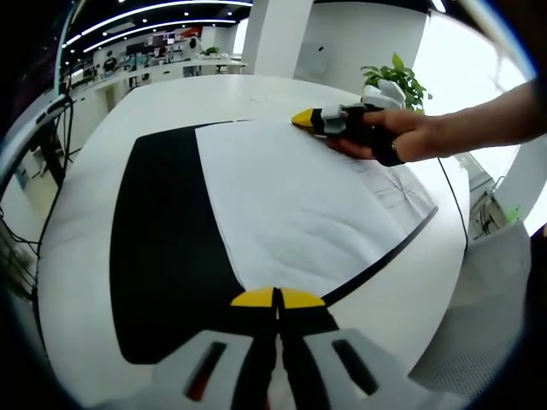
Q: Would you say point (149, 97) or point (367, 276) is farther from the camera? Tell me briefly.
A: Probably point (149, 97).
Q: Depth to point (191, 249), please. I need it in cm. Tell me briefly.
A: Close to 13.2 centimeters.
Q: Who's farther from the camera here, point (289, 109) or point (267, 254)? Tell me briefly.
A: Point (289, 109) is the farther one.
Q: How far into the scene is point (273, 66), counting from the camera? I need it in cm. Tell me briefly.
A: Maybe 219.9 centimeters.
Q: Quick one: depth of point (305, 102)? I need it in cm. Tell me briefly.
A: Around 50.4 centimeters.
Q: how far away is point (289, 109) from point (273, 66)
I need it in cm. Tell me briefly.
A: I'd say 262.7 centimeters.
